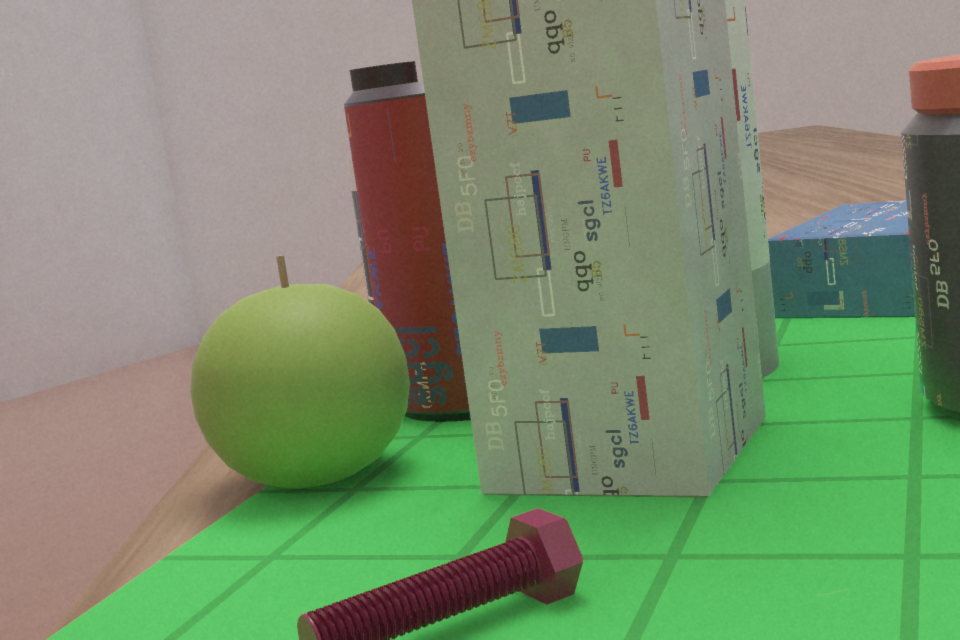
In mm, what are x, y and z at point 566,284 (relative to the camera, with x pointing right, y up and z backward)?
(24, 10, -351)

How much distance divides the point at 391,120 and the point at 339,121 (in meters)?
3.48

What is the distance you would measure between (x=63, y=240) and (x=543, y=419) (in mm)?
4052

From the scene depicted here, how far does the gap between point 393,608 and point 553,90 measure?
14.5 cm

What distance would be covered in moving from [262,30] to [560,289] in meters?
3.82

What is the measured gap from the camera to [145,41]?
4.39 m

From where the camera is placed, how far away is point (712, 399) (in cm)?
35.6

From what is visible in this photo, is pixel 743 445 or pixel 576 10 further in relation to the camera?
pixel 743 445

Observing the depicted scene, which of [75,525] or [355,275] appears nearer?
[355,275]

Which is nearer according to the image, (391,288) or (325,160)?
(391,288)

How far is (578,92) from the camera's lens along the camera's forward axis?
1.109 ft

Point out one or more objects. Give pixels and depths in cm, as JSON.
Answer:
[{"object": "bolt", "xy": [459, 585], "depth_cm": 28.2}]

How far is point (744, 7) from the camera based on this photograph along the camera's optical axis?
0.46 meters

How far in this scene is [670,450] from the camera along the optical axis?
1.147 ft

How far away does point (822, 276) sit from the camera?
1.800 feet

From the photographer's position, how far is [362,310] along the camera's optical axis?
0.40 metres

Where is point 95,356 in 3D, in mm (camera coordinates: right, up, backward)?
(-1280, -121, -4261)

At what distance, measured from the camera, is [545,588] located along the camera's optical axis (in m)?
0.29
